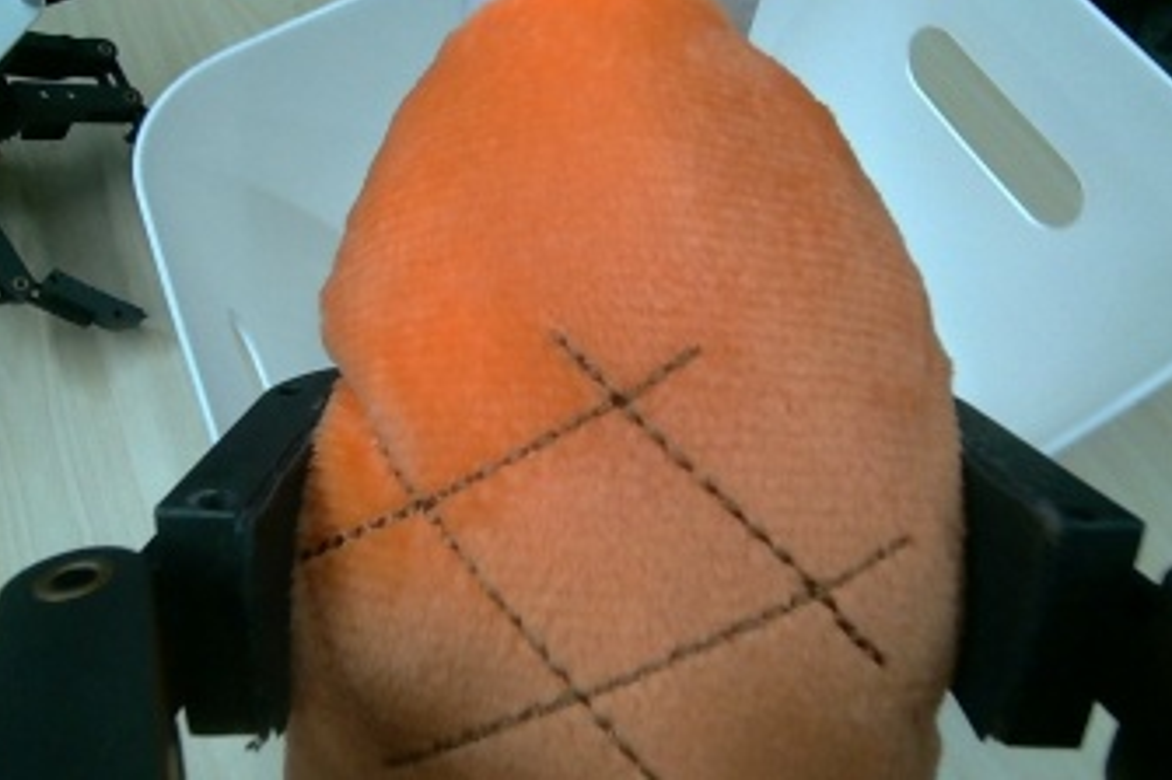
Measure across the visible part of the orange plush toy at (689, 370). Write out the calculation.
Actual span ~ 5.7 cm
Edge pixels: (341, 370), (949, 370)
Span in pixels = 949 - 341 = 608 px
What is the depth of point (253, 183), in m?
0.243
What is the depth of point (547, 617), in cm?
6.2
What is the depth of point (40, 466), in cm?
31.8
